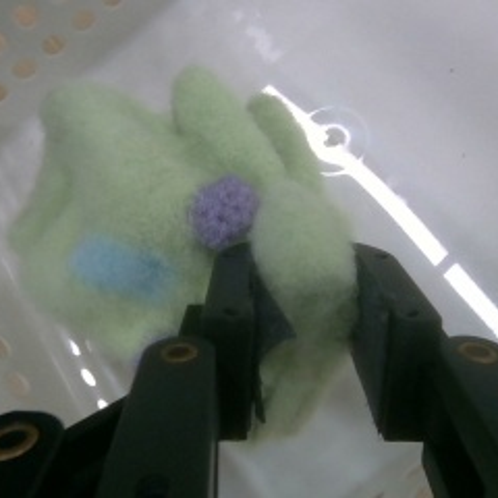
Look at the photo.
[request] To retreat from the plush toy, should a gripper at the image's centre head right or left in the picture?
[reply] right
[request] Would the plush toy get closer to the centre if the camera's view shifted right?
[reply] no
